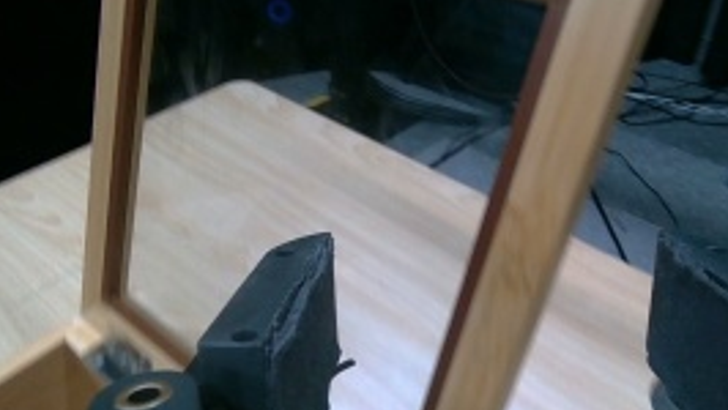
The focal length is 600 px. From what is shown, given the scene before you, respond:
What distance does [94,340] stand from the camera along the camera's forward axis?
31.3cm

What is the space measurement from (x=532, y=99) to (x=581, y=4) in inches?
1.04

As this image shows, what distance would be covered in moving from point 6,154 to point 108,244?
1.12 meters

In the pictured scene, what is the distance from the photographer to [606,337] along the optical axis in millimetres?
370

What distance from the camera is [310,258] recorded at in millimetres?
92

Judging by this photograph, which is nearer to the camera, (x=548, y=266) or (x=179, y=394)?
(x=179, y=394)

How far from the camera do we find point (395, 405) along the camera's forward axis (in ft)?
0.69

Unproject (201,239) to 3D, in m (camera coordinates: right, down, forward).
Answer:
(-0.071, 0.016, 0.276)

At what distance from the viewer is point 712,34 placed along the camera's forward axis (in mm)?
1816

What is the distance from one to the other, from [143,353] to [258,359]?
0.812ft

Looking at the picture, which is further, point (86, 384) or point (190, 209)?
point (86, 384)

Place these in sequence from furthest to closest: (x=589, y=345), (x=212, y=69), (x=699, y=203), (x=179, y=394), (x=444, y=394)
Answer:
(x=699, y=203), (x=589, y=345), (x=212, y=69), (x=444, y=394), (x=179, y=394)

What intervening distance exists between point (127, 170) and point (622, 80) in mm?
230

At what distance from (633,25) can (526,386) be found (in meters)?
0.26

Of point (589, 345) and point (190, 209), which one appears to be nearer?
point (190, 209)

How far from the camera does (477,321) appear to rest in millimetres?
173

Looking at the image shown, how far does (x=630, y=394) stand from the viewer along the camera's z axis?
33.5 centimetres

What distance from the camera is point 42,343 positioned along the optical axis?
315 mm

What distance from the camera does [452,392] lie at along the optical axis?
181mm

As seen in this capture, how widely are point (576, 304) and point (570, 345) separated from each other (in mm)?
37

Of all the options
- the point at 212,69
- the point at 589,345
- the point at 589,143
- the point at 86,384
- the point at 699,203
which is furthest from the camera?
the point at 699,203

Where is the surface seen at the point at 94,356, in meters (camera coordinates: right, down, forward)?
(-0.131, 0.075, 0.307)

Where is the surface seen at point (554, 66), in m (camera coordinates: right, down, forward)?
(0.050, -0.036, 0.151)
